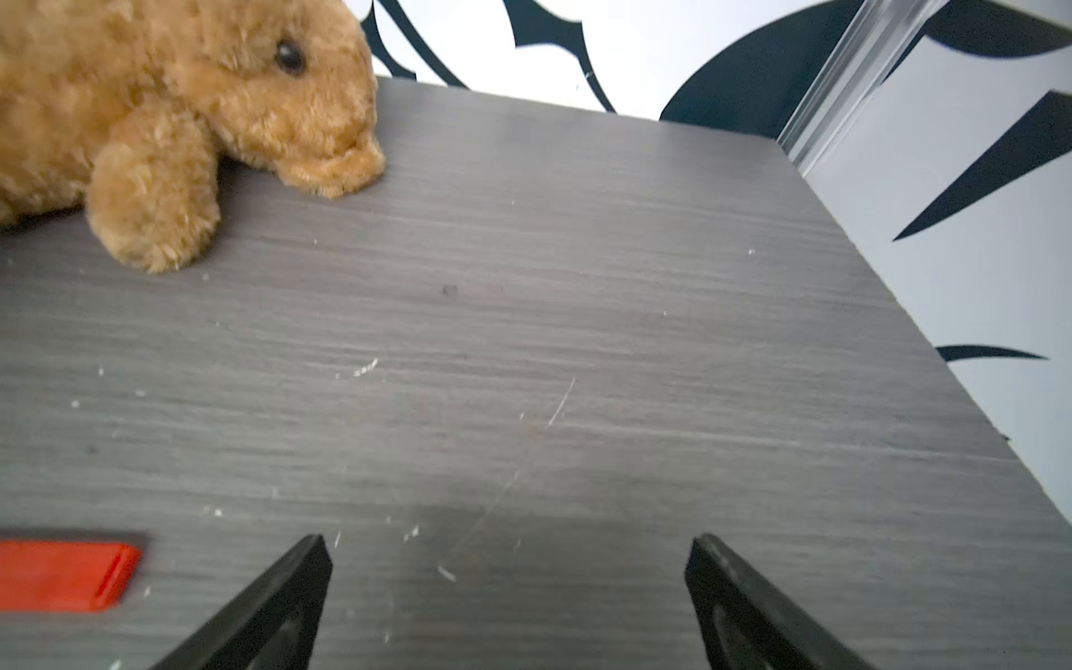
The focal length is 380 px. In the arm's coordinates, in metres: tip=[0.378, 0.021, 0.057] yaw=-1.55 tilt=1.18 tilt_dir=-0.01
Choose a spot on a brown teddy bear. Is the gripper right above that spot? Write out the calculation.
Brown teddy bear: at (174, 116)
Where the gripper would land: (505, 587)
Gap right in the image ≈ -0.181 m
Gap up in the image ≈ 0.181 m
Image right, in the arm's axes = (cos(yaw), sin(yaw)) = (cos(-1.55), sin(-1.55)) = (0.021, -1.000)
Image up, in the arm's axes = (-sin(yaw), cos(yaw)) = (1.000, 0.021)
Move = gap right * image right + gap up * image up = -0.181 * (0.021, -1.000) + 0.181 * (1.000, 0.021) = (0.177, 0.185) m
Goal = tip + move = (0.378, 0.021) + (0.177, 0.185) = (0.555, 0.206) m
Distance to move = sqrt(0.177^2 + 0.185^2) = 0.256 m
Lined up (within 0.02 m)? 0.256 >= 0.02, so no
